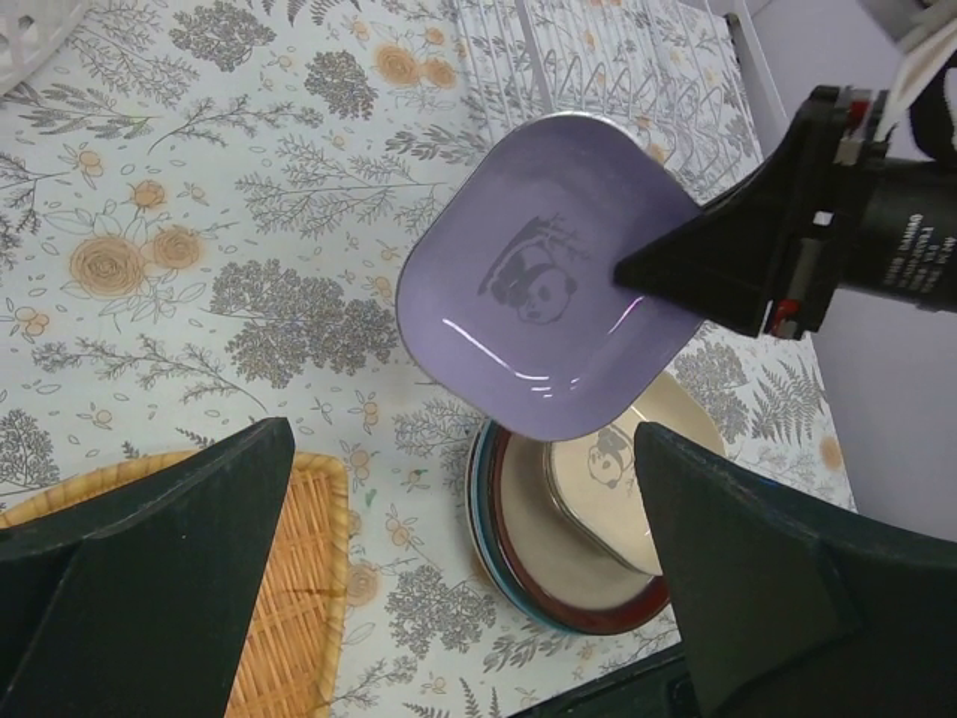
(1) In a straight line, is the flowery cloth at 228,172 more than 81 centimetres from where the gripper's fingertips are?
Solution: no
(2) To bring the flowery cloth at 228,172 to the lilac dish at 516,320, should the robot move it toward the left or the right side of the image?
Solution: right
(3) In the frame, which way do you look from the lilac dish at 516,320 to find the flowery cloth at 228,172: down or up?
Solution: up
